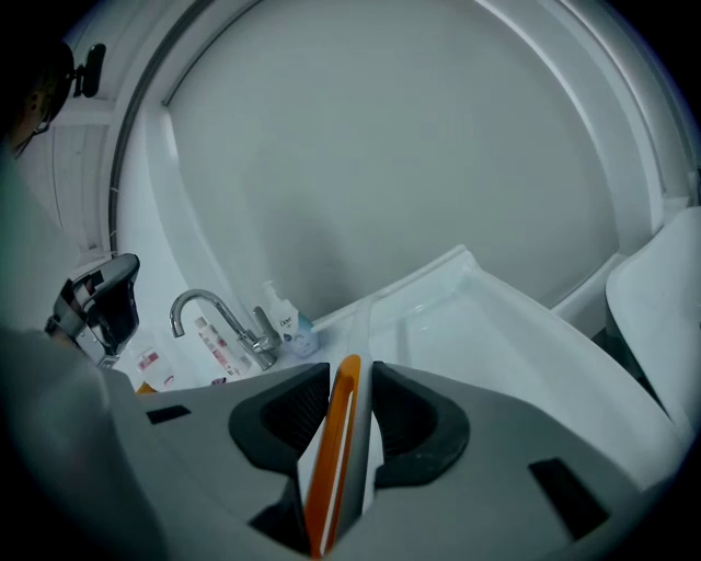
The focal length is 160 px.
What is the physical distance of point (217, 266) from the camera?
57.2cm

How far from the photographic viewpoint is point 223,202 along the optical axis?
47.4cm

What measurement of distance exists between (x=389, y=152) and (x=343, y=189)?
0.469ft

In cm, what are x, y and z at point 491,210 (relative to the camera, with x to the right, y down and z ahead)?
(34.4, -16.9, 31.7)

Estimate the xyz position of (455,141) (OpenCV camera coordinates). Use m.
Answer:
(0.248, -0.328, 0.286)

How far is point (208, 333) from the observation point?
14.12 inches

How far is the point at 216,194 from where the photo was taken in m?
0.472

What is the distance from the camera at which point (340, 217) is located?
41.0 centimetres

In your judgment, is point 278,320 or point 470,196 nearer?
point 278,320

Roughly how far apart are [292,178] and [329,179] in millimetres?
107

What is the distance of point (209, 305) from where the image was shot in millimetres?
495

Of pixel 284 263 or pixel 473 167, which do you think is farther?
pixel 284 263

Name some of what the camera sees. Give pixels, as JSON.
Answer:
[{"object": "orange strip", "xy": [345, 421]}]

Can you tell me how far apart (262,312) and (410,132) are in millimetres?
543

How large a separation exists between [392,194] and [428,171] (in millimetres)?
104

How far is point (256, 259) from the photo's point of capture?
0.512 meters

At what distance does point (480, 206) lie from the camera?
0.322 metres

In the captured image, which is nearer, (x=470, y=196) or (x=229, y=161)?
(x=470, y=196)
